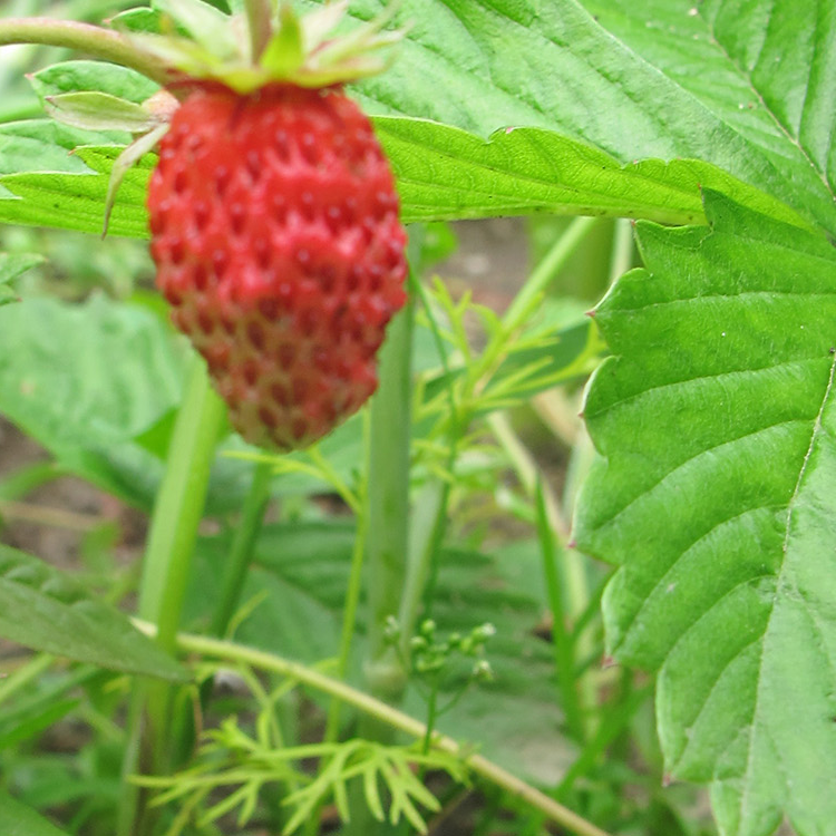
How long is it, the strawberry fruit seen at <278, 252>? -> Roughly 0.7 in.
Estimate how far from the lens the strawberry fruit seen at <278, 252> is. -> It's about 3.2 in away.
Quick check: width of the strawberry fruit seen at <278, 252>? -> I'd say 0.5 in.
